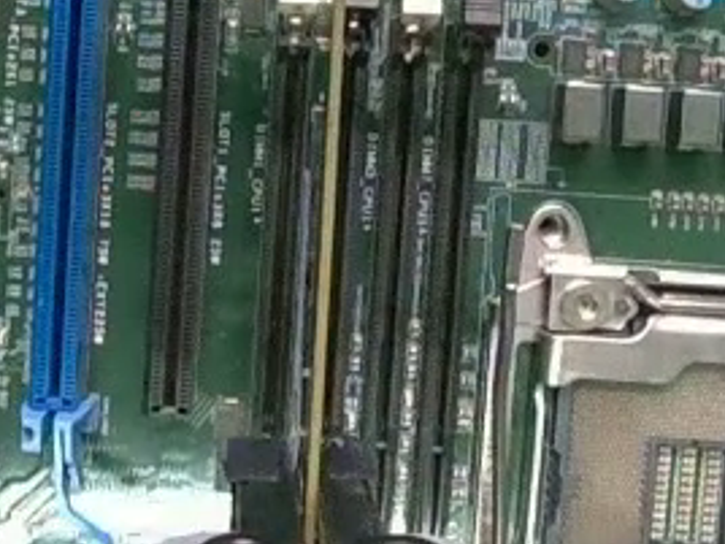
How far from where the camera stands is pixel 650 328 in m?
0.199

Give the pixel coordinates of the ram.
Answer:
[328,299]

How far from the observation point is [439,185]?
19.5 centimetres

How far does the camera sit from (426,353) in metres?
0.200

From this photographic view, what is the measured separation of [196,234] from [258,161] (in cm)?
1.8

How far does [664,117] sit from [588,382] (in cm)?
5.0

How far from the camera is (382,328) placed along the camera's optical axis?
19.8 centimetres

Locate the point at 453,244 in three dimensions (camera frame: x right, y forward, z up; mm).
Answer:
(16, 198, 5)

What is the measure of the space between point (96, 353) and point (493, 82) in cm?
8.8

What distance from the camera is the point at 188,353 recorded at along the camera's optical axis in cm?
19.5

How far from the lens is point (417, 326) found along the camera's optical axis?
199 millimetres

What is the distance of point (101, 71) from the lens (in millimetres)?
185

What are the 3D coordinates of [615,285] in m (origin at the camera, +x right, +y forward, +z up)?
(0.045, 0.200, -0.002)

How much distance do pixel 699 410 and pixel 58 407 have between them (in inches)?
4.56

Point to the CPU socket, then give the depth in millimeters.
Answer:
(710, 431), 206 millimeters

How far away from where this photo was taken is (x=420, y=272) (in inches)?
7.80
